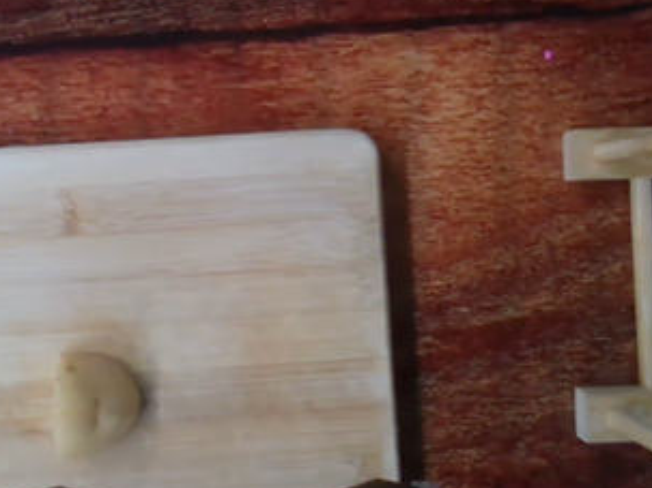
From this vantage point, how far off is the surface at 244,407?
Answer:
40.7 centimetres
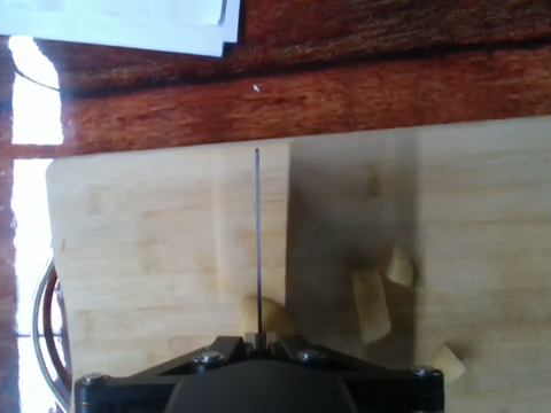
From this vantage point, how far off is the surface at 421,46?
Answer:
31.5 centimetres
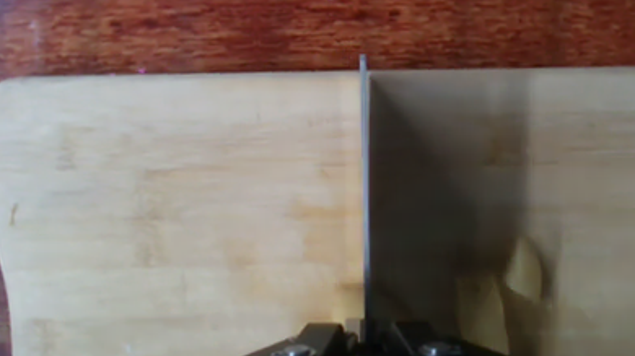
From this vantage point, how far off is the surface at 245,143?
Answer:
30.4 centimetres
